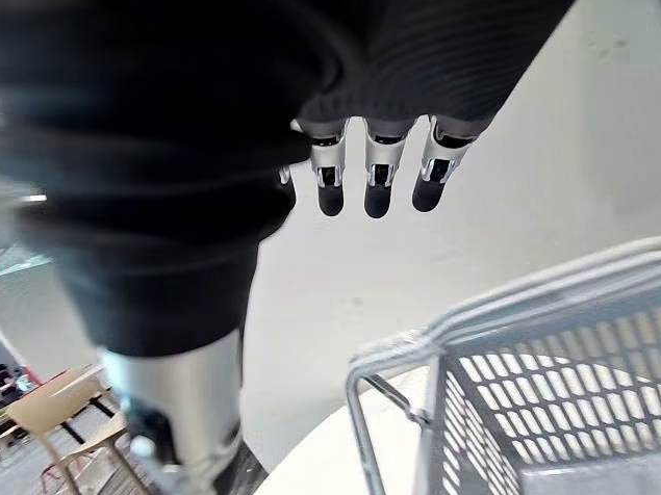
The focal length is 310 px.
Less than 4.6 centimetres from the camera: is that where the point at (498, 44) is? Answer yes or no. no
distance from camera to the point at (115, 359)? Looks like 6.4 centimetres.
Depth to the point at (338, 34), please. I'd estimate 5.4 centimetres.
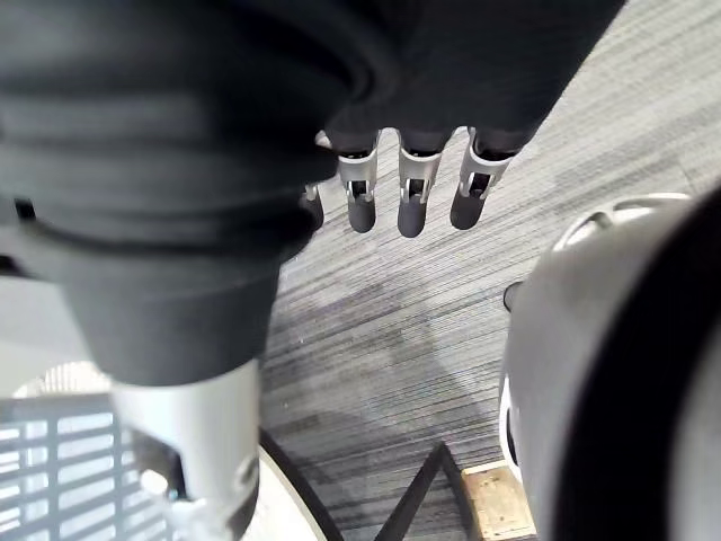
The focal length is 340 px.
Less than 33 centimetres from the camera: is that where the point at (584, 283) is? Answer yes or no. yes
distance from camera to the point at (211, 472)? Looks like 7.5 centimetres.
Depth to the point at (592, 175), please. I'd estimate 58.9 centimetres.
